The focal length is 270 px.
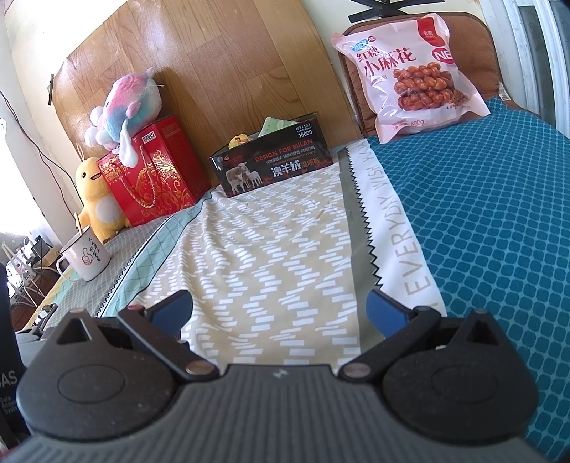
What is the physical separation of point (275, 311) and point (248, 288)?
4.7cm

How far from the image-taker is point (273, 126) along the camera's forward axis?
0.440 meters

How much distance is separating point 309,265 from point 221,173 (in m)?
0.295

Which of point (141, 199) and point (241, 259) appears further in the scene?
point (141, 199)

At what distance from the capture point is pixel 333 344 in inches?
6.11

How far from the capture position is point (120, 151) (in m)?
0.447

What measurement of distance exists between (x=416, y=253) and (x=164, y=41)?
623 mm

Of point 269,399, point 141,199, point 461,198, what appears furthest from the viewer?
point 141,199

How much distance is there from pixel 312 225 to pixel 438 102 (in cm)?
29.5

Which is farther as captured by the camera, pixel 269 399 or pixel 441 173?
pixel 441 173

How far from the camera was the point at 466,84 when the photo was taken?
32.4 cm

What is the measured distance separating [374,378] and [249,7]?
0.584 meters

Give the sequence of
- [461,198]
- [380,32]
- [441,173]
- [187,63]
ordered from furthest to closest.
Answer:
[187,63]
[380,32]
[441,173]
[461,198]

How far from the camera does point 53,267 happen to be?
0.629 m

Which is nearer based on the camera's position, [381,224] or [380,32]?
[381,224]

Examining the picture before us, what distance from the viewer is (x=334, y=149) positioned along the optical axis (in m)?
0.505

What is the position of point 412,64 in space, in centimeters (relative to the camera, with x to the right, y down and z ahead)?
(21.7, -26.6, 33.2)

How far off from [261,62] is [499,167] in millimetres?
453

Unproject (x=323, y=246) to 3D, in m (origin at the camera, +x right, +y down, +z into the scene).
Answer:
(0.042, 0.018, 0.248)

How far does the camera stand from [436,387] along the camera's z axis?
40mm

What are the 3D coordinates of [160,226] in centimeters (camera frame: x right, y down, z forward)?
(-23.0, -0.3, 48.1)

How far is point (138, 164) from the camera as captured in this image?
19.87 inches

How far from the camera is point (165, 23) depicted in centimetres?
41.8
